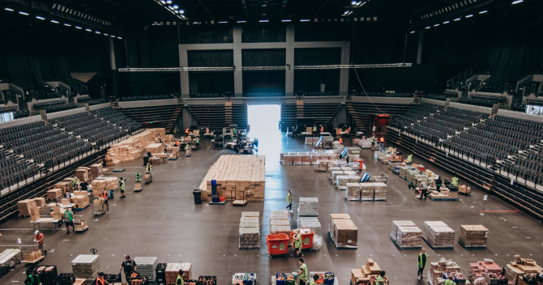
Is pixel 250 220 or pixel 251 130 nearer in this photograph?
pixel 250 220

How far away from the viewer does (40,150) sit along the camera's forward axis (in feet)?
72.3

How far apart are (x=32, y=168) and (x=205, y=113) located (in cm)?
2201

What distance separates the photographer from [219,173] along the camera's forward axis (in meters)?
19.4

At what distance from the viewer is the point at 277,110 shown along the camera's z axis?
142ft

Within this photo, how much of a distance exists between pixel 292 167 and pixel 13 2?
19.6m

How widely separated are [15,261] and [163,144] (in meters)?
18.6

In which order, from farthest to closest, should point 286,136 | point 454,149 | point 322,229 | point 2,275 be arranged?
point 286,136 > point 454,149 > point 322,229 > point 2,275

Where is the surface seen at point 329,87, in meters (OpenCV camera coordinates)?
(6.81, -6.64, 43.93)

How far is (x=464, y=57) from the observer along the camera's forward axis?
3874 centimetres

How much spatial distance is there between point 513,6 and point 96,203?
28138mm

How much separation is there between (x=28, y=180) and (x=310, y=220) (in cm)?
1568

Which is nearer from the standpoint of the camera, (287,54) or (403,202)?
(403,202)

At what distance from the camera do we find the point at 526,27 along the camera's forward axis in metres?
31.8

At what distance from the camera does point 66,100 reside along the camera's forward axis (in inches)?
1253

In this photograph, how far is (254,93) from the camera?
142ft

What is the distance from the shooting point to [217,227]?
48.7 ft

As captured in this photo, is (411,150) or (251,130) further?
(251,130)

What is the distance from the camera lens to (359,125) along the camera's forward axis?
39485 mm

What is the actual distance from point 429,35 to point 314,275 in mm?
37188

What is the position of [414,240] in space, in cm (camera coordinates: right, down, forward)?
(516, 365, 1324)

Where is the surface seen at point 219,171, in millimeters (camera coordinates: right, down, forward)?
(-3142, 1695, 19993)

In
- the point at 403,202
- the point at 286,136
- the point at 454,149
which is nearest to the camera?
the point at 403,202
